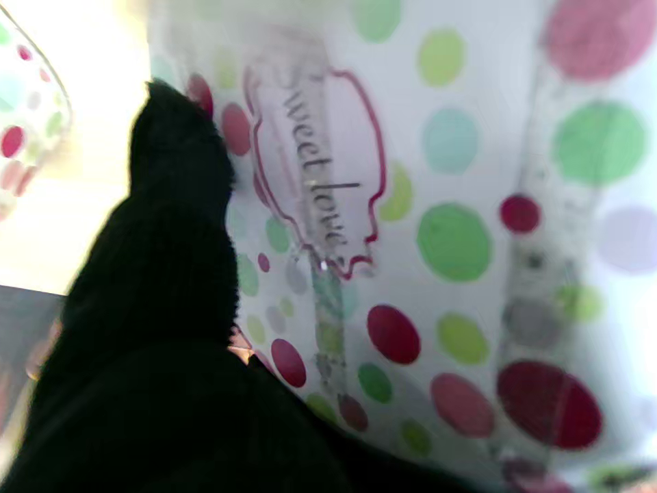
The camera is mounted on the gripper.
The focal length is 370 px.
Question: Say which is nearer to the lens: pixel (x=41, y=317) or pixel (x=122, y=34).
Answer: Pixel (x=122, y=34) sits closer.

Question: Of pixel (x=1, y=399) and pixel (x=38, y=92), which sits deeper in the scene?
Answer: My answer is pixel (x=1, y=399).

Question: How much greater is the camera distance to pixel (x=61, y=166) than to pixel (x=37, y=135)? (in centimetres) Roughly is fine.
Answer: Estimated 7cm.

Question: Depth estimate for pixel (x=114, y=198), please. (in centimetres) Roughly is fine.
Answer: Somewhere near 24cm.

